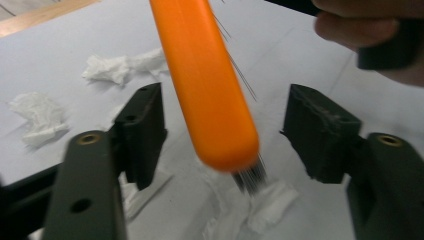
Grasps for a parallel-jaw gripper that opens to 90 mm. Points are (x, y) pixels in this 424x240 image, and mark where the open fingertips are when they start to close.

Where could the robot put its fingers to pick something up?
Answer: [[0, 133], [80, 104]]

